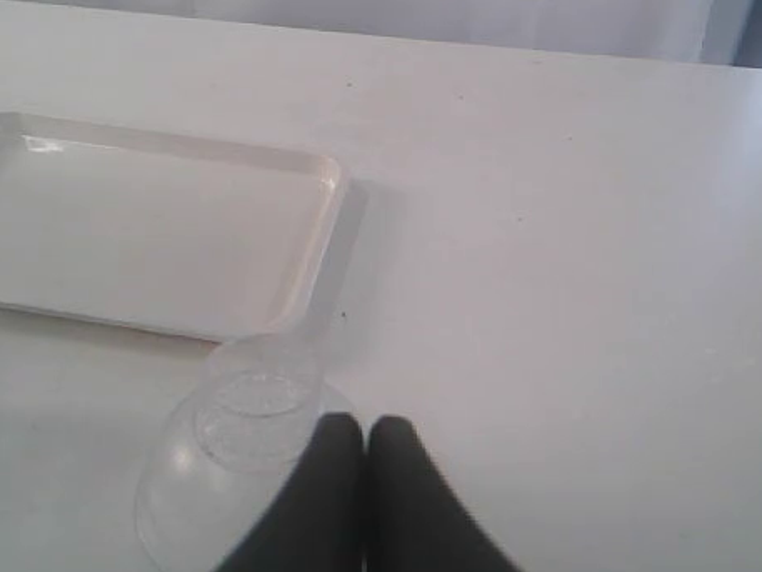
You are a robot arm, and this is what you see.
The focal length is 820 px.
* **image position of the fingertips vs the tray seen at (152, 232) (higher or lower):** Lower.
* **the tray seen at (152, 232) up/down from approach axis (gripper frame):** Down: 2.4 inches.
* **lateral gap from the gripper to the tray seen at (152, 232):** Left: 4.4 inches.
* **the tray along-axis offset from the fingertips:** 13.3 inches.
